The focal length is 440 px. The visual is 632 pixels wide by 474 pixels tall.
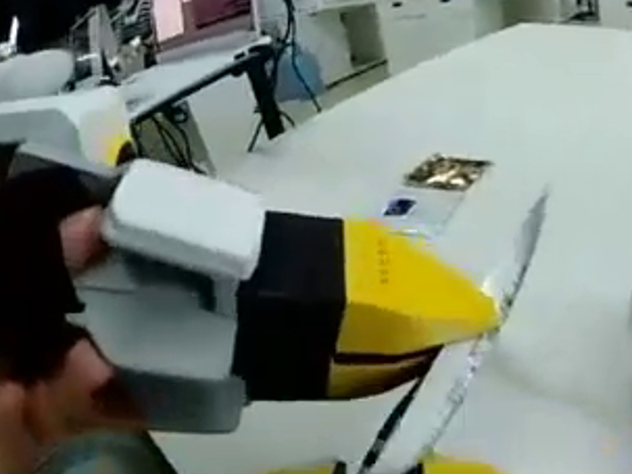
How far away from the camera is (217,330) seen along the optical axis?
0.285ft

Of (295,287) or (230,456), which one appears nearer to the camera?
(295,287)

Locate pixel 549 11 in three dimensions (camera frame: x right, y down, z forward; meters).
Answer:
(1.830, -1.901, 2.883)

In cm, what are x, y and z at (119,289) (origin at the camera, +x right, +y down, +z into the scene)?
(-4.1, 1.0, 8.4)

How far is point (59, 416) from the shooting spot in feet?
0.301

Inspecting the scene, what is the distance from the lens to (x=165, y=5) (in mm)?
684

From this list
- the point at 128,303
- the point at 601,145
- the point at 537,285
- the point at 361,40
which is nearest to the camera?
the point at 128,303

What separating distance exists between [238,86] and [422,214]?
186.2 centimetres

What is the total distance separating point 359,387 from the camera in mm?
110

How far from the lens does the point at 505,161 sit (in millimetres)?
371

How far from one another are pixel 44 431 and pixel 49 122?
8.2 cm

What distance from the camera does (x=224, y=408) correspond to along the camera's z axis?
0.095 m

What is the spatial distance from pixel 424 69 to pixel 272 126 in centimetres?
29.2

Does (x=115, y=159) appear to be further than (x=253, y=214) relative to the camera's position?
Yes

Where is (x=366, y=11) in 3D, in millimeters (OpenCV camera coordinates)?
(360, -1886, 3308)

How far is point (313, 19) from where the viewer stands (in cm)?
329.2

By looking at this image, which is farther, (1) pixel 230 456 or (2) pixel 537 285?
(2) pixel 537 285

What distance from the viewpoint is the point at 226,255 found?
0.269ft

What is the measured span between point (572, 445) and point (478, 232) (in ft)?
0.564

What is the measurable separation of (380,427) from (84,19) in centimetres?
155.8

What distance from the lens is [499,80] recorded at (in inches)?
22.79

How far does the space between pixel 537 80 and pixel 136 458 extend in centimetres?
63.8

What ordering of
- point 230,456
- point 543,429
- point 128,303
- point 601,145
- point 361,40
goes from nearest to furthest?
point 128,303, point 543,429, point 230,456, point 601,145, point 361,40
